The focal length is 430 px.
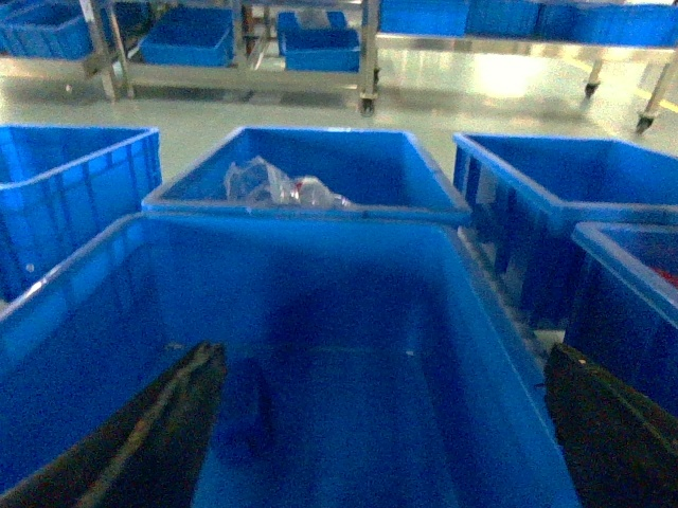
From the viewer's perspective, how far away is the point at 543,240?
491mm

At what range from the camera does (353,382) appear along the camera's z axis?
436mm

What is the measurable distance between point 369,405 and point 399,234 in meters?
0.17

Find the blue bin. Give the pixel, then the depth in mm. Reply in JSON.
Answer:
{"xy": [96, 287], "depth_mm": 346}

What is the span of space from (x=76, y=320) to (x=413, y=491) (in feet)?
0.95

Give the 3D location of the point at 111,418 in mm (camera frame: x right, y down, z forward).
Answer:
(-40, 26, 73)

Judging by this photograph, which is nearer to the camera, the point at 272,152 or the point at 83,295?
the point at 83,295

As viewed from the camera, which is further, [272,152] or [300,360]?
[272,152]

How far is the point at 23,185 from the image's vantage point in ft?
1.62

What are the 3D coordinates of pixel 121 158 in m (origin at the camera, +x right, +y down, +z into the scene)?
(-0.381, -0.179, 0.717)

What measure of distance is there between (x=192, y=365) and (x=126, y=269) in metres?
0.35

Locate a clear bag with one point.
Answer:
(281, 185)

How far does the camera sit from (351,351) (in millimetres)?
475

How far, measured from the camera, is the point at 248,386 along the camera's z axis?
36.5 cm

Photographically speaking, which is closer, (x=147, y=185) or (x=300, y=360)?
(x=300, y=360)

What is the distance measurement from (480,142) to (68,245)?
735mm

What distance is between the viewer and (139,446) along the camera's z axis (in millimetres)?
66

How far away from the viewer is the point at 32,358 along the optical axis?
274 mm

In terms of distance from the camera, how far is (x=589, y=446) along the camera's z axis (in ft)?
0.27
